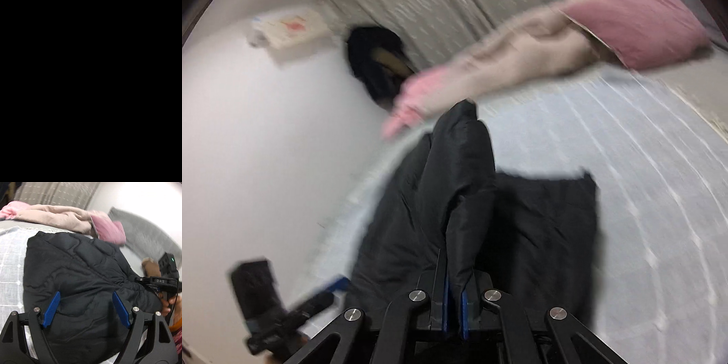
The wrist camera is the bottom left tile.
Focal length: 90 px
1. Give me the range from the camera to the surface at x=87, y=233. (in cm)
around 83.4 cm
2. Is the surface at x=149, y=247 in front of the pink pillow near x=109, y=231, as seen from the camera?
no
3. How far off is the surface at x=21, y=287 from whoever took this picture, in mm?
around 144 mm
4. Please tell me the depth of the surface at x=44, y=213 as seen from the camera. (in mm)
around 566 mm
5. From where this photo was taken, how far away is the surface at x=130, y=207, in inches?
around 50.9 in
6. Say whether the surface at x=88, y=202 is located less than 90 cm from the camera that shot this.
no
